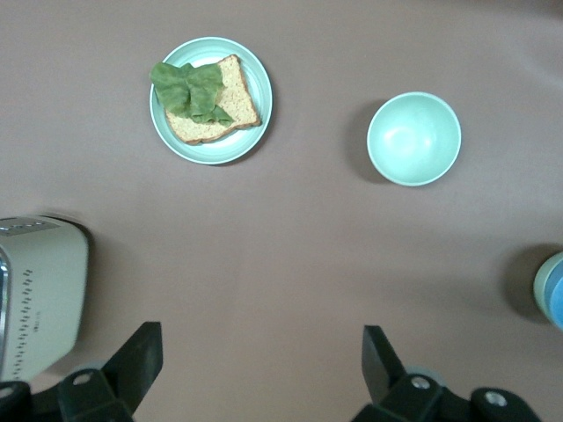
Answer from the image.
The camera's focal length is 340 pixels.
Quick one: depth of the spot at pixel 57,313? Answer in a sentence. The spot at pixel 57,313 is at a depth of 53.5 cm.
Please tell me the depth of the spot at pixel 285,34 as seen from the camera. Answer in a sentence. The spot at pixel 285,34 sits 54.8 cm from the camera.
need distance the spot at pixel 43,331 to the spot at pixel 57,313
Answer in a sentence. Taking depth into account, the spot at pixel 43,331 and the spot at pixel 57,313 are 3.1 cm apart.
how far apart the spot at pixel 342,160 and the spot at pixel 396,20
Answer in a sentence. Measured in 3D, the distance from the spot at pixel 342,160 to the spot at pixel 396,20 is 23.4 cm.
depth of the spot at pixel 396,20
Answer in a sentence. From the viewpoint of this photo, the spot at pixel 396,20 is 53.4 cm away.
